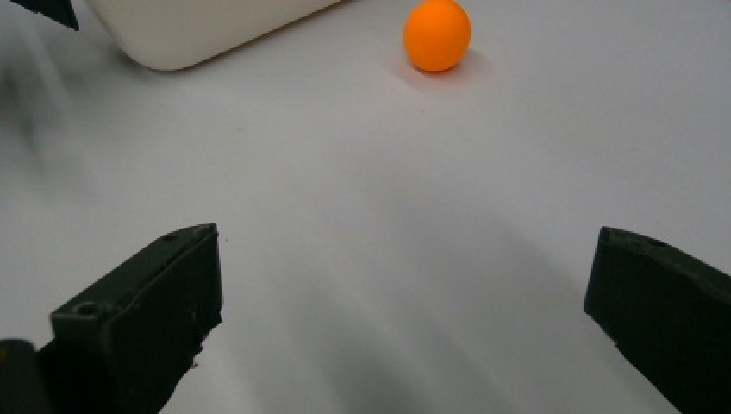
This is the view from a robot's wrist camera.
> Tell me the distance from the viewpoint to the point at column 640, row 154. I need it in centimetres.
18.5
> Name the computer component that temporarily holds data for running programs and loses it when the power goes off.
RAM (random-access memory)
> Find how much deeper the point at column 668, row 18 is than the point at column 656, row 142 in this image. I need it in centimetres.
6.7
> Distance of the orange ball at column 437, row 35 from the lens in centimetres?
21.2
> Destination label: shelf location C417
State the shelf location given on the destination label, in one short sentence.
The shelf location is C417.
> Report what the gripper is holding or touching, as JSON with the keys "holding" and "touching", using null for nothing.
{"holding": null, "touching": null}
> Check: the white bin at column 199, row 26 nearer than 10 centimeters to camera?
No.
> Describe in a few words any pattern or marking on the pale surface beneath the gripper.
Plain, with soft blurry shadows
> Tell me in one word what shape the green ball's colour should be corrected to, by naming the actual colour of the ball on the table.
Orange
